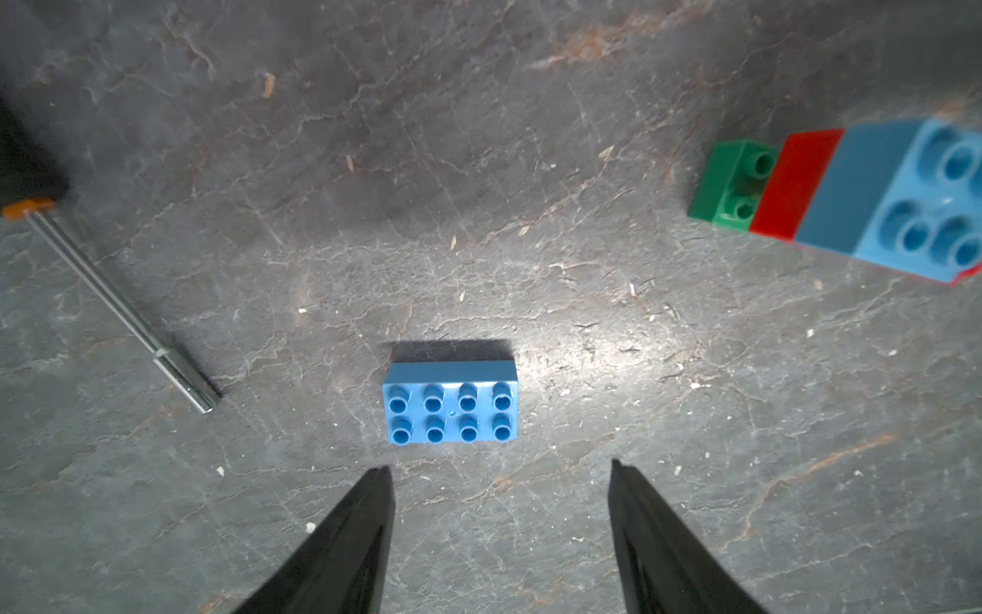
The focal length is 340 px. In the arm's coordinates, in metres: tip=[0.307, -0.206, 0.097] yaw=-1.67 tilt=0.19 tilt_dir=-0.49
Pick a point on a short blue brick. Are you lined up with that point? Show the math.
Short blue brick: at (448, 401)
Going straight down, the gripper lands at: (483, 352)
Offset right in the picture ≈ -0.018 m
Offset up in the picture ≈ -0.015 m
Picture right, in the arm's axes = (cos(yaw), sin(yaw)) = (cos(-1.67), sin(-1.67)) = (-0.099, -0.995)
Picture up, in the arm's axes = (-sin(yaw), cos(yaw)) = (0.995, -0.099)
Move = offset right × picture right + offset up × picture up = -0.018 × (-0.099, -0.995) + (-0.015) × (0.995, -0.099) = (-0.013, 0.019) m
Target = tip + move = (0.307, -0.206) + (-0.013, 0.019) = (0.294, -0.187) m
Distance to move = √((-0.013)² + 0.019²) = 0.023 m
Lined up (within 0.02 m)? 0.023 ≥ 0.02, so no
